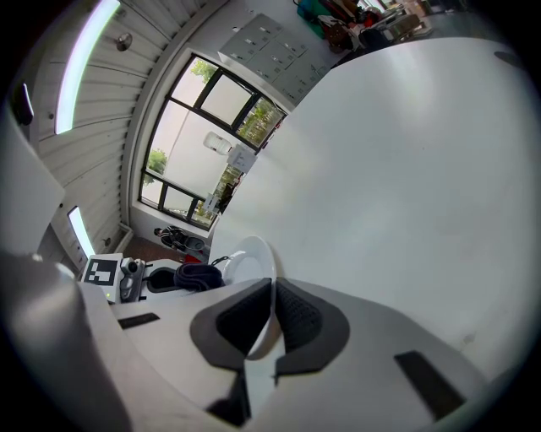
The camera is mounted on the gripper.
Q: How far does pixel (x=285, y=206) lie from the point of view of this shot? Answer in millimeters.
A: ~183 millimeters
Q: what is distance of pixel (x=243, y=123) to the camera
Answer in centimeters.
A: ~224.1 centimeters
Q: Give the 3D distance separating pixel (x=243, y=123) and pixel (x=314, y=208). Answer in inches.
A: ~113.5 inches
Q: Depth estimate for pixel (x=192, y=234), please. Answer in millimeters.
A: ~3041 millimeters
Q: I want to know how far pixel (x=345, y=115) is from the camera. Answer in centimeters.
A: ~14.9 centimeters
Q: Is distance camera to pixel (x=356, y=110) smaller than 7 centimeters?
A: no
